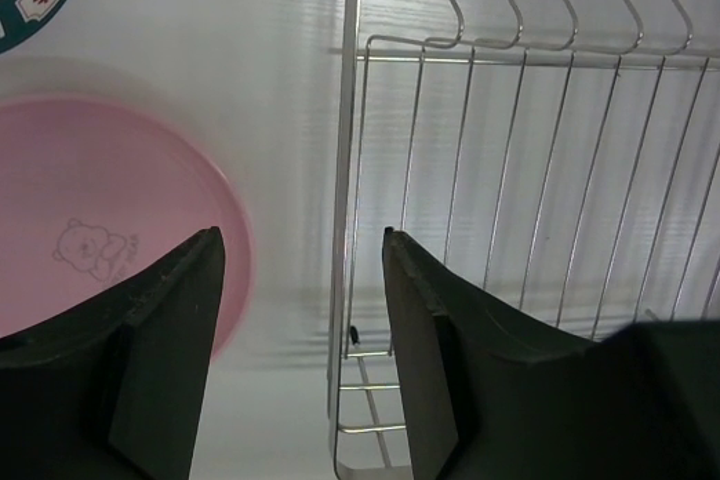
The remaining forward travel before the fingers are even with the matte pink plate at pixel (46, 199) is 0.11 meters.
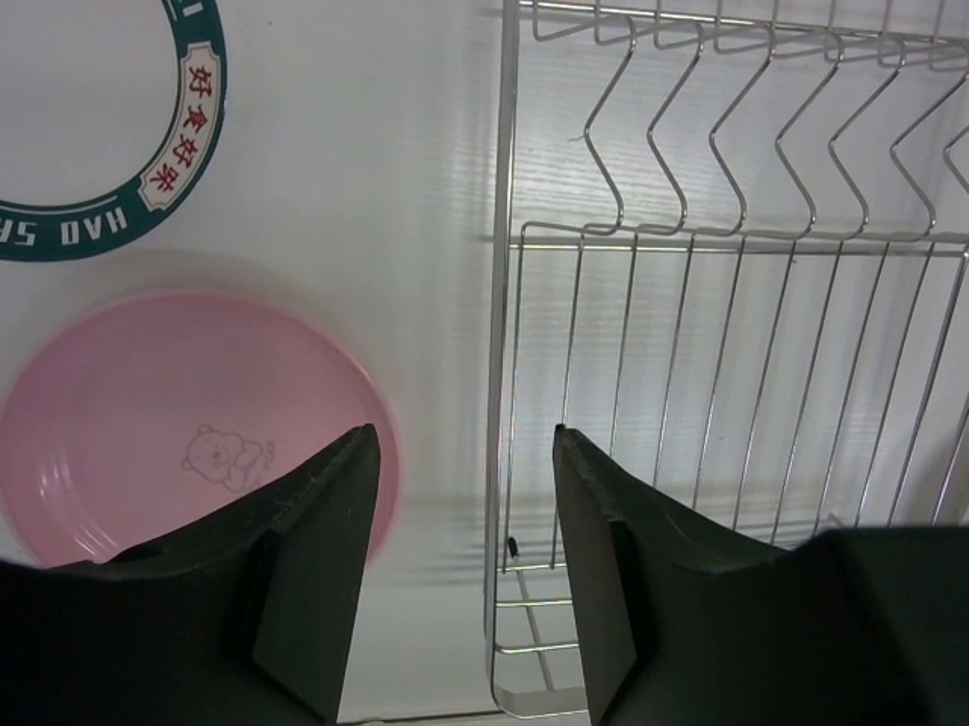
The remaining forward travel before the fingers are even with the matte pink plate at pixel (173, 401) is 0.10 meters.
